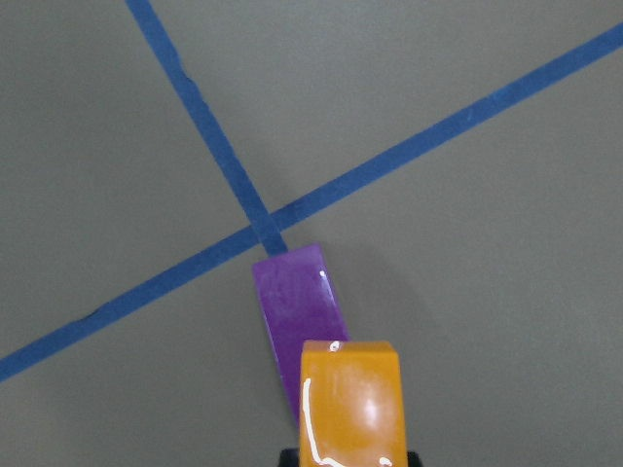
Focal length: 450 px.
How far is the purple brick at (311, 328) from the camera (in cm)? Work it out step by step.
Actual span ≈ 3.1 cm
Edge pixels: (270, 341), (342, 320)
Apparent span = √((342 − 270)² + (341 − 320)²) = 75 px
Depth = focal length × actual span / apparent span = 450 × 3.1 / 75 = 18.6 cm
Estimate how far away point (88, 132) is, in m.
0.21
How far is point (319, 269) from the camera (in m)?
0.19
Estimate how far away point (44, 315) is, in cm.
21.7
